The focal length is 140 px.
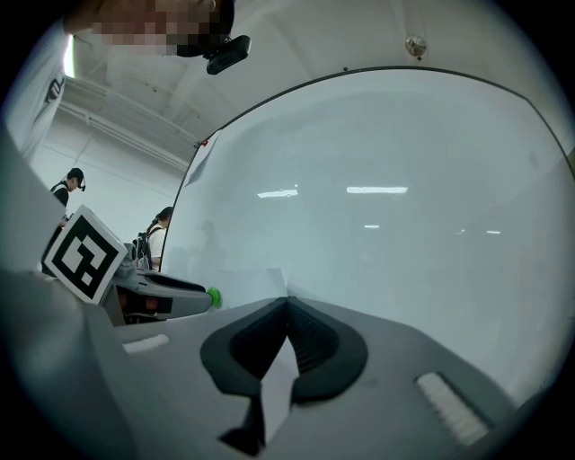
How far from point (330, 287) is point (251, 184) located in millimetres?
185

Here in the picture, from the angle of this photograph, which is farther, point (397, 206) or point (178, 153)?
point (178, 153)

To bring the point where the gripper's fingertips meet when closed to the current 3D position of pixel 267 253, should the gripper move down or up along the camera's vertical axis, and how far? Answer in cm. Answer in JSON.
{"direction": "up", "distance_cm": 2.4}

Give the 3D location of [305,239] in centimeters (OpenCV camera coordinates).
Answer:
(1.8, 1.1, 14.3)

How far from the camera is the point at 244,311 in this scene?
79 mm

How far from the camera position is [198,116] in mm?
1940

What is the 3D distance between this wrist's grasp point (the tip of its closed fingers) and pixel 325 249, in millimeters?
60

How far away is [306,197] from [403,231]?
0.106m

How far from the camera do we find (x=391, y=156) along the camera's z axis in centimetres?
11.7

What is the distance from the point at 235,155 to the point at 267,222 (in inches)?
7.82

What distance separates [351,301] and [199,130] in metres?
3.649

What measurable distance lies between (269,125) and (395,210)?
0.902 ft

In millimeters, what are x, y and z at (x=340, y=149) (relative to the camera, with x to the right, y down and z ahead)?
(65, -99, 149)

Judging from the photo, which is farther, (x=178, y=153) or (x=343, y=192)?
(x=178, y=153)

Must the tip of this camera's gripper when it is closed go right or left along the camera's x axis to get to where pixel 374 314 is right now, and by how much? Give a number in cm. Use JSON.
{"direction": "right", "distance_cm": 8.0}

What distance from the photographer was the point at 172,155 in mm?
2043

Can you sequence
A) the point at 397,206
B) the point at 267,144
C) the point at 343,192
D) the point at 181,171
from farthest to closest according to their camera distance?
the point at 181,171, the point at 267,144, the point at 343,192, the point at 397,206

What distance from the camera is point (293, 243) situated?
0.148 m

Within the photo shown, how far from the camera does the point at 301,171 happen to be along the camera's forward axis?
6.63 inches

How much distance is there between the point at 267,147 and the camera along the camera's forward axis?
0.218 metres

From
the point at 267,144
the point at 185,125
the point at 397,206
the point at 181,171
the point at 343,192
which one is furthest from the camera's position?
the point at 181,171

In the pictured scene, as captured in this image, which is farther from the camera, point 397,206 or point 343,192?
point 343,192

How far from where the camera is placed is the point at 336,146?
153mm

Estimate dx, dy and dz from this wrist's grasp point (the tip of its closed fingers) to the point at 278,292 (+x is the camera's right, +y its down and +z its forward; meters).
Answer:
(-0.005, 0.017, 0.036)

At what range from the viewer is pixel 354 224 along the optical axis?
0.401 ft

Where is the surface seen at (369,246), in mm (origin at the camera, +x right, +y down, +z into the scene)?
(73, 15, 111)

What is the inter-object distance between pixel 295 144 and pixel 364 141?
10.0 cm
